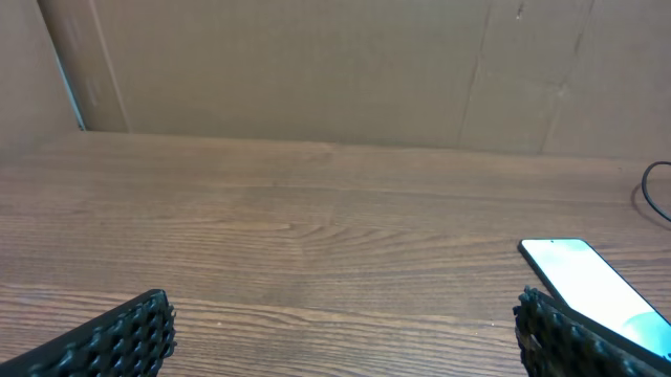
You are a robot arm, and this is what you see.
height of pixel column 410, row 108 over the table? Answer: 68 mm
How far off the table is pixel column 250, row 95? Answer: 77 mm
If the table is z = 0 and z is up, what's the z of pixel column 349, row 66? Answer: 133 mm
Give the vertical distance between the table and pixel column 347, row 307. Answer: 0 mm
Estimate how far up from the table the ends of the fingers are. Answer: 168 mm
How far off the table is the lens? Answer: 246 mm
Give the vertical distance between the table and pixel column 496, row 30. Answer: 197 mm
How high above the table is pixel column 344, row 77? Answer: 116 mm
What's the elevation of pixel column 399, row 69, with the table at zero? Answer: 132 mm
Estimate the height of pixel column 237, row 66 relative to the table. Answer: 126 mm
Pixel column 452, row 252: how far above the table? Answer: 0 mm
